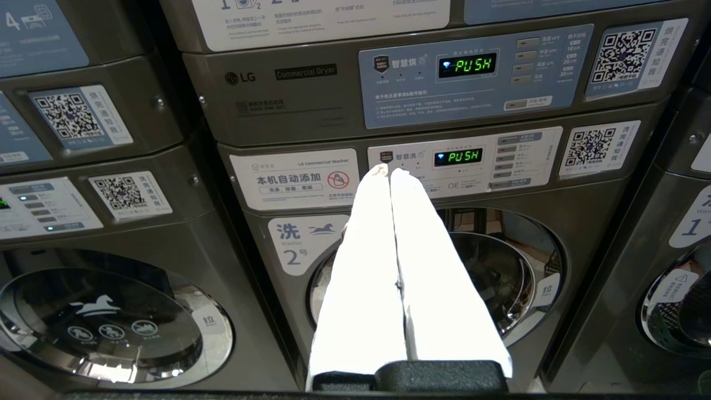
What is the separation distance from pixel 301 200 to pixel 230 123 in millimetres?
157

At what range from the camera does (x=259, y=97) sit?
468mm

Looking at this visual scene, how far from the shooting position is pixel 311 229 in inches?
24.38

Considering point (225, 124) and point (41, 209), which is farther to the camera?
point (41, 209)

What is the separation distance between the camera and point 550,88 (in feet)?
1.538

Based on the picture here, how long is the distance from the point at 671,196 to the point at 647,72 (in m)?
0.254

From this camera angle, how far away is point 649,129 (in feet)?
1.742

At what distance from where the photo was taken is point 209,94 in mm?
475

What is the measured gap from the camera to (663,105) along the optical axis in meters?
0.512

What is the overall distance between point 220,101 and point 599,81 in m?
0.496

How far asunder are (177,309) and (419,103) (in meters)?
0.659

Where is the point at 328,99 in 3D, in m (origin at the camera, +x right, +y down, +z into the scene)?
(-0.033, -0.133, 0.469)

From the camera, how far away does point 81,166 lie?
0.536 metres

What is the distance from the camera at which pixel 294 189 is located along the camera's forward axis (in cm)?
56.5

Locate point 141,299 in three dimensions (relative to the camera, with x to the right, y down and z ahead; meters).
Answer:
(-0.446, 0.203, 0.763)

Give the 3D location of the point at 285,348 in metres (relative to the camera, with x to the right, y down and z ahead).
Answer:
(-0.181, 0.386, 0.964)

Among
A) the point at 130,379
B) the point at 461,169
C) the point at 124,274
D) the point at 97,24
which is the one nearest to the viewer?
the point at 97,24

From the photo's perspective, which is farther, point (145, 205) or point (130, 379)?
point (130, 379)

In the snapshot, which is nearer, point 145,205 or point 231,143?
point 231,143

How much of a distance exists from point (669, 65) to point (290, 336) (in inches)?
36.97

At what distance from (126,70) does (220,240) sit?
0.316 metres

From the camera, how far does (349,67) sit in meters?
0.443

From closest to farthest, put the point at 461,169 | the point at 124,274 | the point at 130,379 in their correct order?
the point at 461,169
the point at 124,274
the point at 130,379
